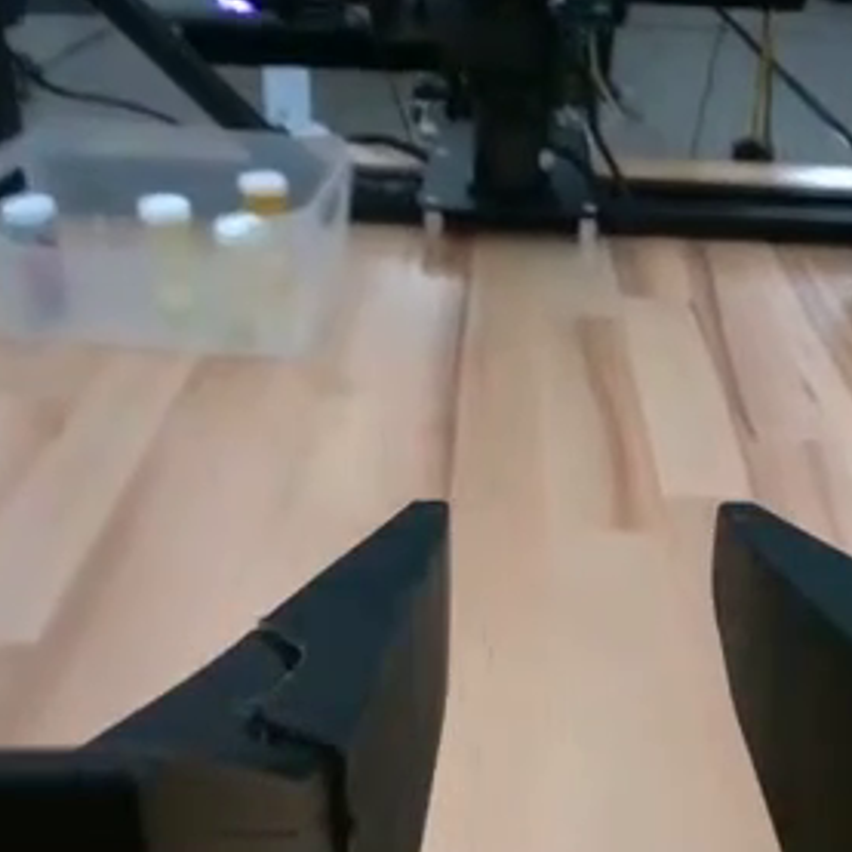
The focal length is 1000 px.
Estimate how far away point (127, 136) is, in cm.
62.7
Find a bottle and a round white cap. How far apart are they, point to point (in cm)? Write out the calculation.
Bottle: at (26, 210), depth ≈ 53.1 cm
Round white cap: at (266, 183), depth ≈ 58.6 cm
Gap in the image plane ≈ 11.8 cm
Depth gap = 58.6 - 53.1 = 5.5 cm
Total distance = sqrt(gap in the image plane^2 + depth gap^2) = sqrt(11.8^2 + 5.5^2) = 13.0 cm
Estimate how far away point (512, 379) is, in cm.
53.4
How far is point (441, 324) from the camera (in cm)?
58.8
